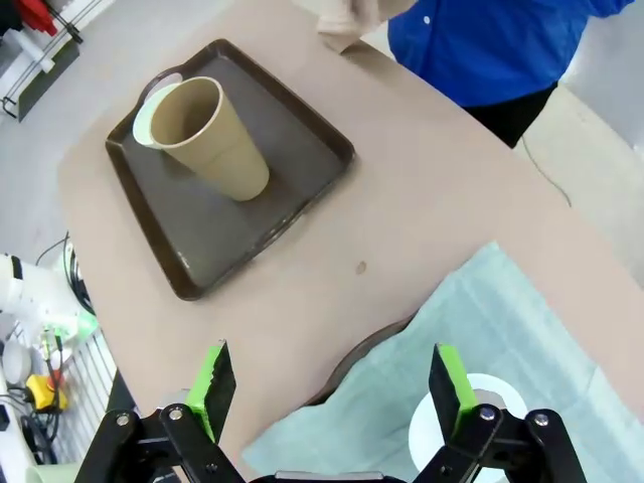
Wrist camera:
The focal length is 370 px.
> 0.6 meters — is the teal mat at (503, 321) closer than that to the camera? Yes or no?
yes
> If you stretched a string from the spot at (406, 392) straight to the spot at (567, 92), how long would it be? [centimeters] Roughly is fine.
168
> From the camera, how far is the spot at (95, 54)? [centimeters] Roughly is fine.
234
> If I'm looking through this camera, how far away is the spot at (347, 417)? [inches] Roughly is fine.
14
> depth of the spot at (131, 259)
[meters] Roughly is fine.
0.50
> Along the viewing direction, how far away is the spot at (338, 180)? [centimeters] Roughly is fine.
45
